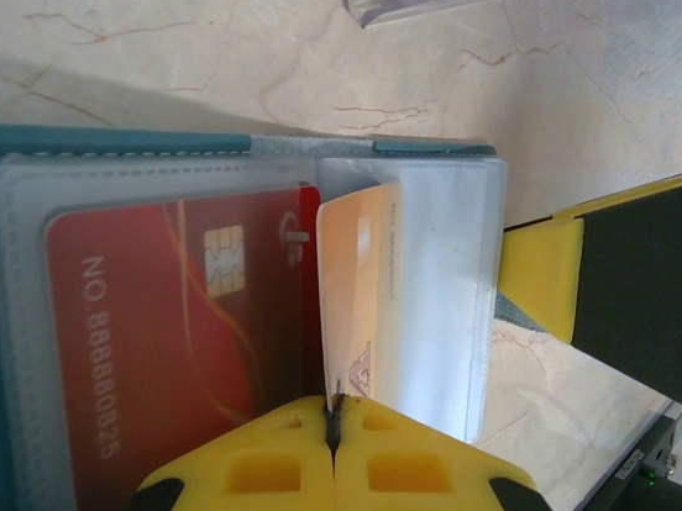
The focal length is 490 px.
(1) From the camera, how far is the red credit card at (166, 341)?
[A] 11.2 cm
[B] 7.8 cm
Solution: B
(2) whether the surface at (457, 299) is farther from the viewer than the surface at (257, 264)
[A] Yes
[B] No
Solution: A
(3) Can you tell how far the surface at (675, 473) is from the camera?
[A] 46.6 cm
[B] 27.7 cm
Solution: A
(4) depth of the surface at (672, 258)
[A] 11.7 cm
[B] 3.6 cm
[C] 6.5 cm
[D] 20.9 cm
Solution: A
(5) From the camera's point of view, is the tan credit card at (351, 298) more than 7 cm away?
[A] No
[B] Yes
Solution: B
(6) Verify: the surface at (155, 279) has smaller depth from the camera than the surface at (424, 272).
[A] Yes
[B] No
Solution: A
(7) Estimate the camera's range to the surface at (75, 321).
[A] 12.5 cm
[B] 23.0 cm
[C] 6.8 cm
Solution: C
